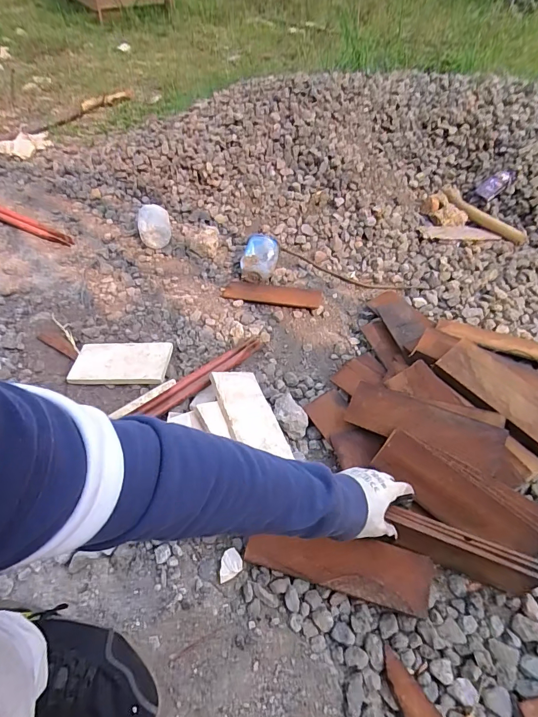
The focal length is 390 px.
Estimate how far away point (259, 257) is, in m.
0.986
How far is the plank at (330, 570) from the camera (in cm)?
54.6
